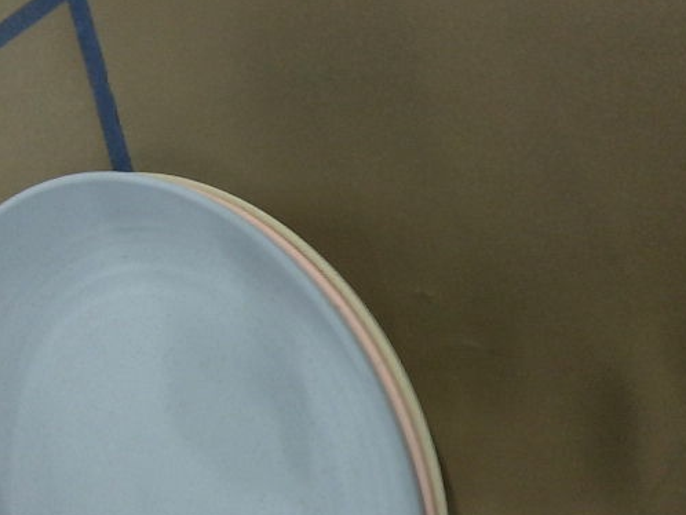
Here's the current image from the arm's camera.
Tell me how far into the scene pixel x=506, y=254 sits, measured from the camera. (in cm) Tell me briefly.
From where the picture was taken, pixel x=506, y=254 is about 19.0cm away.
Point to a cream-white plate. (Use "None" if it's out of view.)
x=438, y=508
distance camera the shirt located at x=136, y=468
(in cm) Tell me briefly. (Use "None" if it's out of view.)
None
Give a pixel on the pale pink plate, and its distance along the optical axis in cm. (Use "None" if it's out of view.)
x=401, y=412, 17.4cm
